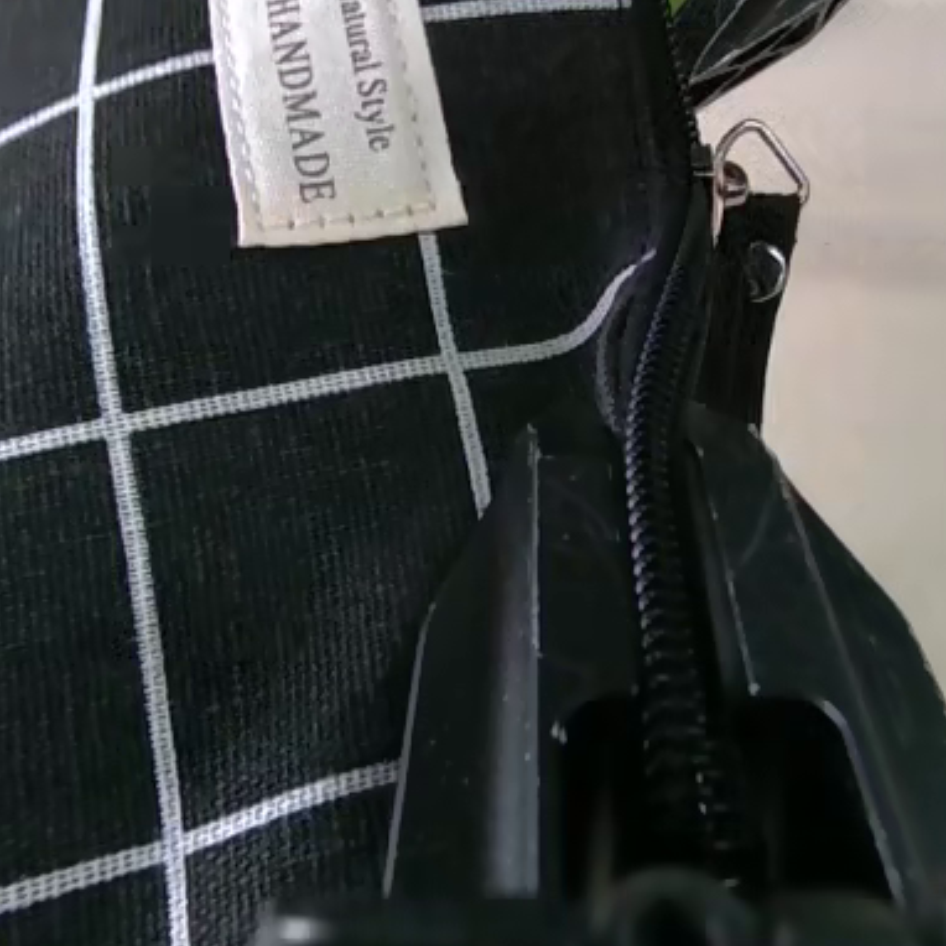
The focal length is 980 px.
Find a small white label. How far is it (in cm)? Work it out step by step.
Location: (340, 159)
Edge pixels: (216, 69), (423, 27)
Apparent size = √((423 − 216)² + (69 − 27)²) = 211 px
Physical size ≈ 2.5 cm
Distance from the camera = focal length × physical size / apparent size = 980 × 2.5 / 211 = 11.6 cm
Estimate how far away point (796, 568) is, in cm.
6.9
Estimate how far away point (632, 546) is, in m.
0.072
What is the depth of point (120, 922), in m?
0.082
